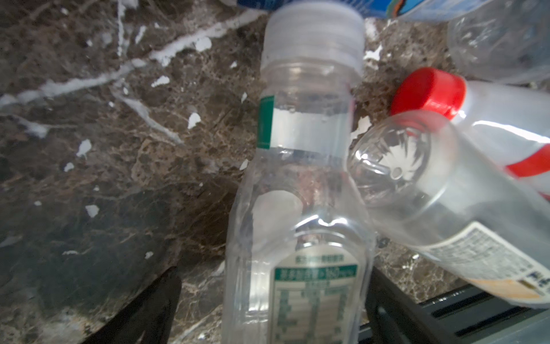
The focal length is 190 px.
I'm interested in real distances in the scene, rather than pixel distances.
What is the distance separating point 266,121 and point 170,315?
0.293 feet

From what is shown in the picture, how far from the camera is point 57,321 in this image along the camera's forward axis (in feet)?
0.356

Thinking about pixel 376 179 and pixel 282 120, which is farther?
pixel 376 179

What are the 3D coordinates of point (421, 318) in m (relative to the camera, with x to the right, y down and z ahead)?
(0.049, 0.046, 0.063)

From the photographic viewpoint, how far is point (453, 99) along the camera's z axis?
95 mm

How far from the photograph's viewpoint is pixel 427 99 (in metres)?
0.096

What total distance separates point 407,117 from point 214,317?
15.6 cm

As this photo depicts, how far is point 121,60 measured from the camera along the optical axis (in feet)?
0.306

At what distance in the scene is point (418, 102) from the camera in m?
0.100

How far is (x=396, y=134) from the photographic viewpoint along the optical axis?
9.2 centimetres

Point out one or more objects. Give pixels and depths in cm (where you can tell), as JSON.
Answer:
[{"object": "red-capped bottle", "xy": [490, 119], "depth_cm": 9.7}, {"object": "clear white-capped bottle", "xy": [304, 193]}]

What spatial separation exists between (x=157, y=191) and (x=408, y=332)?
12.3 cm

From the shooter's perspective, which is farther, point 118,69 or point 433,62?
point 433,62

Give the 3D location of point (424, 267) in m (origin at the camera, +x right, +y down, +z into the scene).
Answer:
(0.122, 0.074, 0.152)

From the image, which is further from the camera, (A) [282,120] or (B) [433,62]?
(B) [433,62]

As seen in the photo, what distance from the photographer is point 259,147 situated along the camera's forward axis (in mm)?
77

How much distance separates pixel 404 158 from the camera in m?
0.085

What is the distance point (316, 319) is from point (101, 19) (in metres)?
0.147
